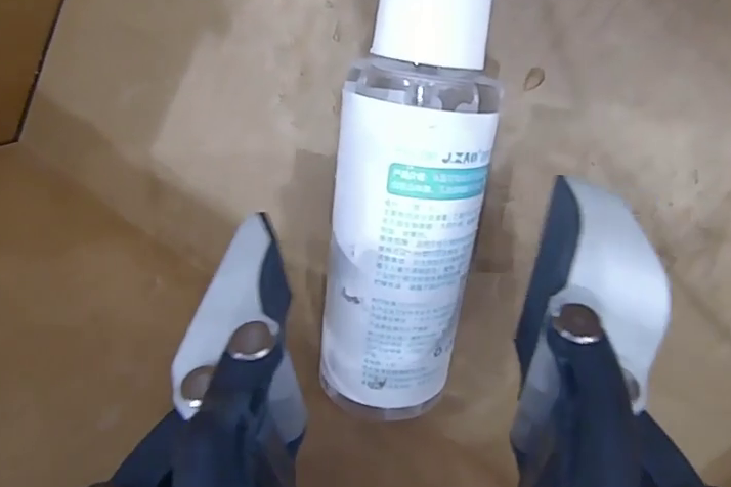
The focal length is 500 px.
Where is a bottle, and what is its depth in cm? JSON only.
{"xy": [418, 125], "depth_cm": 11.6}
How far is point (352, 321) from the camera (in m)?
0.136
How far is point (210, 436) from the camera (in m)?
0.072
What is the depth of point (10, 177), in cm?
16.2
